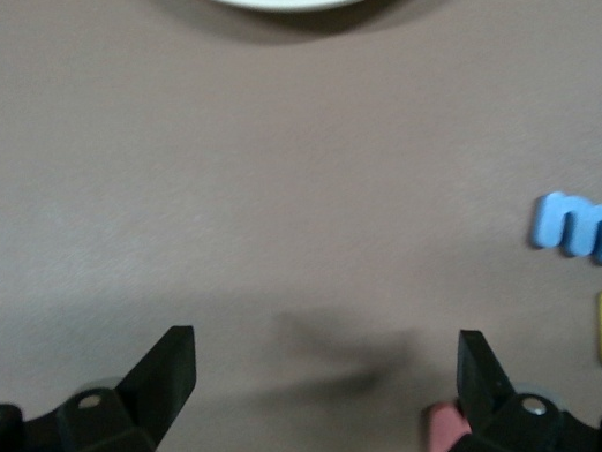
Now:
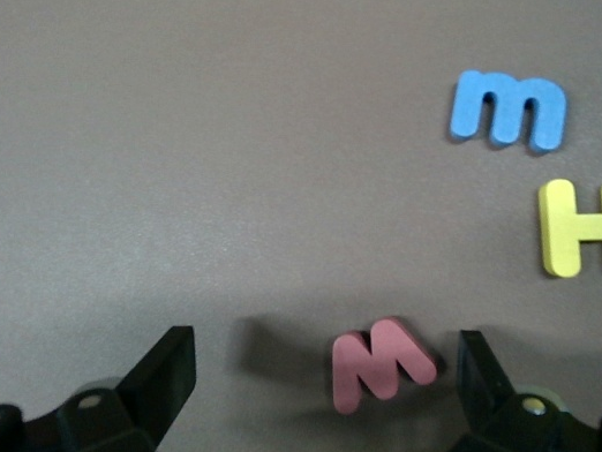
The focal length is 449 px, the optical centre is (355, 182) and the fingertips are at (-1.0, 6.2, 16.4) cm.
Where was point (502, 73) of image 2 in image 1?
[582, 197]
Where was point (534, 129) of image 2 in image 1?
out of view
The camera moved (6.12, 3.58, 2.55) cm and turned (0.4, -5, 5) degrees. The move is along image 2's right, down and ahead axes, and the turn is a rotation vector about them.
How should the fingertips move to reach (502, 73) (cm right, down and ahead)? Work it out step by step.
In image 1: (582, 197)
Lens distortion: small
With the camera's turn undone = (582, 197) rotated by (-0.4, 5, -5) degrees = (634, 178)
Parallax in x = 634 - 502 = 132 px
Pixels from centre = 634 - 355 = 279 px
Depth = (focal length · move right - pixels from centre · move ahead) / parallax = (449 · 6.12 - 279 · 2.55) / 132 = (2747.88 - 711.45) / 132 = 2036.43 / 132 = 15.4 cm
Right of the camera = (x - centre x) · depth / focal length = (502 - 355) · 15.4 / 449 = 5.0 cm
Down from the camera = (y - centre y) · depth / focal length = (73 - 182) · 15.4 / 449 = -3.7 cm
Offset = (right, down, depth) - fingertips = (5.0, -3.7, 15.4) - (-1.0, 6.2, 16.4) = (6.0, -9.9, -1.0) cm
Between the fingers? no
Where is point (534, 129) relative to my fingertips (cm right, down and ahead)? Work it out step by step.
In image 1: out of view, so can't triangulate
Estimated depth ≈ 14.9 cm
Right of the camera = (x - centre x) · depth / focal length = (534 - 355) · 14.9 / 449 = 5.9 cm
Down from the camera = (y - centre y) · depth / focal length = (129 - 182) · 14.9 / 449 = -1.8 cm
Offset = (right, down, depth) - fingertips = (5.9, -1.8, 14.9) - (-1.0, 6.2, 16.4) = (6.9, -8.0, -1.5) cm
Between the fingers? no
